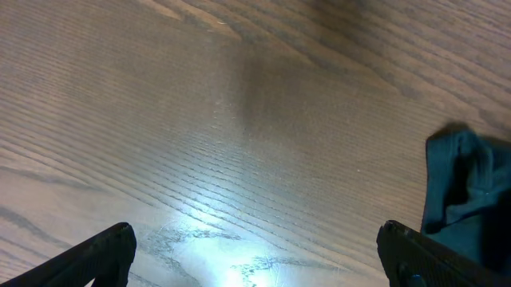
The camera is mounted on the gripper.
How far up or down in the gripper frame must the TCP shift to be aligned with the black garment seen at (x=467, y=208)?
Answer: 9.6 centimeters down.
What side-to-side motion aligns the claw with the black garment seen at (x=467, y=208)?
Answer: 20.6 centimeters right.
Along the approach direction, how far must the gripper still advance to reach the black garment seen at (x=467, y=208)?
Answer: Around 12.8 centimeters.
